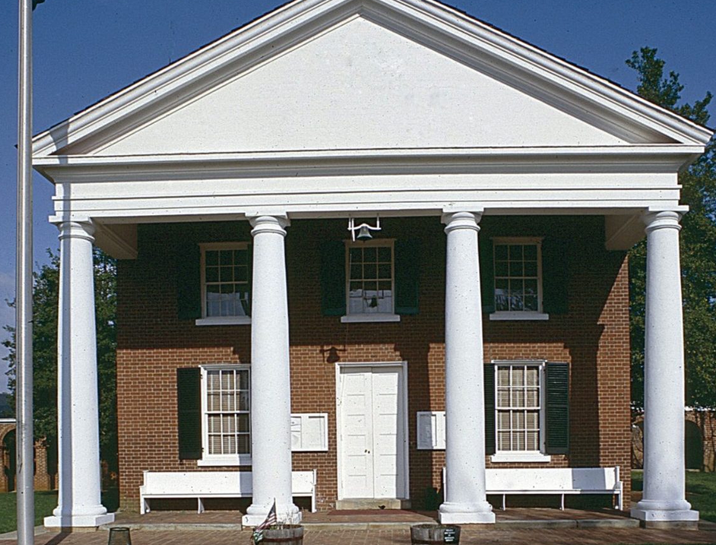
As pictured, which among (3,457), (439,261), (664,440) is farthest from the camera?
(3,457)

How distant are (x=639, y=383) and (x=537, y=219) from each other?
14.3 meters

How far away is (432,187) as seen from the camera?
17532 millimetres

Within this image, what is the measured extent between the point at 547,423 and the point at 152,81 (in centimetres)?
991

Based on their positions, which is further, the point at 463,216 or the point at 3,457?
the point at 3,457

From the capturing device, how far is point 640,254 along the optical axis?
3344 cm

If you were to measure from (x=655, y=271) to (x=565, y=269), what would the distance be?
9.29 ft

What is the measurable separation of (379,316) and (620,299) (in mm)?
4849

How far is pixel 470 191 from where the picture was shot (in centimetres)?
1751

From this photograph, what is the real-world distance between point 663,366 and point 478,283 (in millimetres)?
3460

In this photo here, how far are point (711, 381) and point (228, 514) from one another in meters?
22.8

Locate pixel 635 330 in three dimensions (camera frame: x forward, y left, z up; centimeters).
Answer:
(3335, -915, -192)

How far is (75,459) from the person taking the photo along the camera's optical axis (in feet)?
57.5

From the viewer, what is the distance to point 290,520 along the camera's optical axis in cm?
1653

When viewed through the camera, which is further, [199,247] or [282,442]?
[199,247]

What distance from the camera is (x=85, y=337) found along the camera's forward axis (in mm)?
17748

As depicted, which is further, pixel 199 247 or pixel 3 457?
pixel 3 457

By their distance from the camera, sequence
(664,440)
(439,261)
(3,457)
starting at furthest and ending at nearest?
(3,457)
(439,261)
(664,440)

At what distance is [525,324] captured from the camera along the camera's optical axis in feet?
66.4

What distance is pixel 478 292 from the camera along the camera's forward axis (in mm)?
17417

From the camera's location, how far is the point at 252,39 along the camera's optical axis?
58.3 ft

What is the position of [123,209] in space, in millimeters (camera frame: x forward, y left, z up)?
(17856, 4127, 1102)

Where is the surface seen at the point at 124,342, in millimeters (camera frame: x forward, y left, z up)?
(20721, 4757, -1417)
